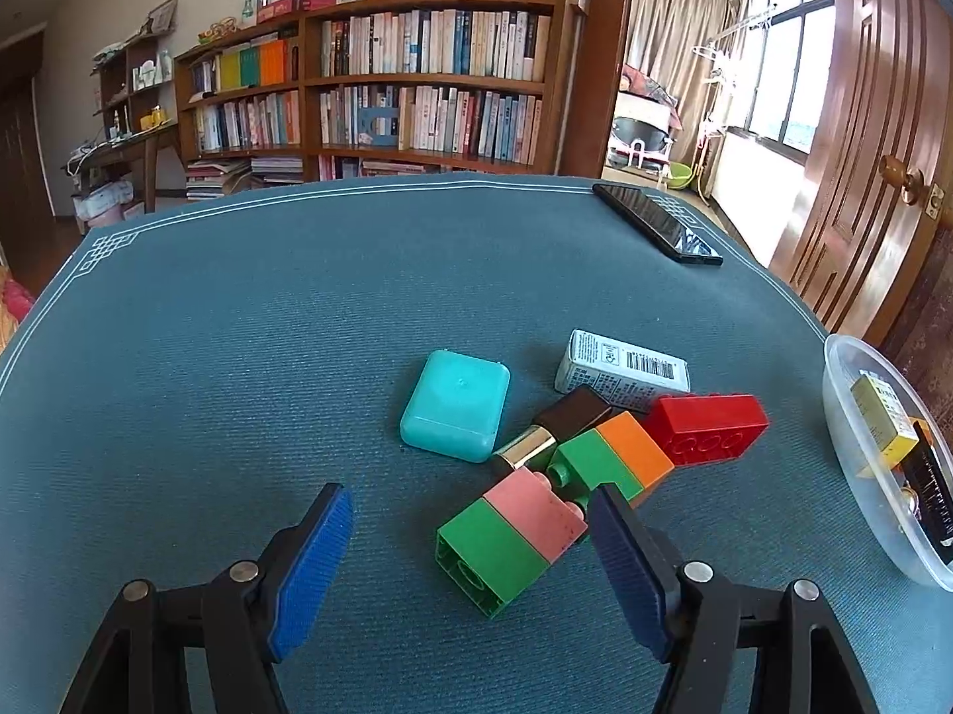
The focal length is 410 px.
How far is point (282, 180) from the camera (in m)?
1.269
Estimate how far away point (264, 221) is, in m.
0.313
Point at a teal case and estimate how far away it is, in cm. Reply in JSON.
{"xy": [453, 409], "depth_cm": 16.8}
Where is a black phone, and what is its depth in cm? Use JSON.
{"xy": [656, 224], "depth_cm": 36.2}
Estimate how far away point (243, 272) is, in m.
0.253
